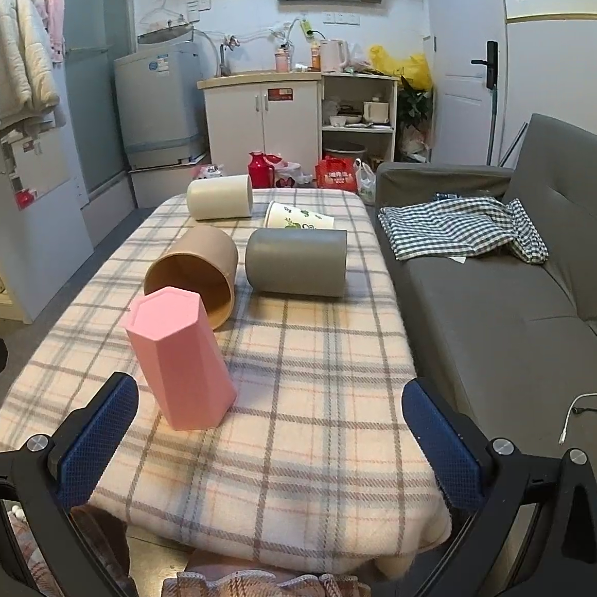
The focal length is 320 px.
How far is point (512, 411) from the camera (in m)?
0.389
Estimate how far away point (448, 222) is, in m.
0.846
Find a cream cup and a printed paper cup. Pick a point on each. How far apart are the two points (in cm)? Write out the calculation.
Cream cup: pixel (220, 204), depth ≈ 49.1 cm
Printed paper cup: pixel (297, 217), depth ≈ 37.6 cm
Gap in the image plane ≈ 12.2 cm
Depth gap = 49.1 - 37.6 = 11.5 cm
Total distance = sqrt(gap in the image plane^2 + depth gap^2) = sqrt(12.2^2 + 11.5^2) = 16.8 cm
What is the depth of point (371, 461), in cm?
19.0
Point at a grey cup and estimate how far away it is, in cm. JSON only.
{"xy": [297, 262], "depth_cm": 31.0}
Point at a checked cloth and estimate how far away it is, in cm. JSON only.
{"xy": [462, 227], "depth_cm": 80.1}
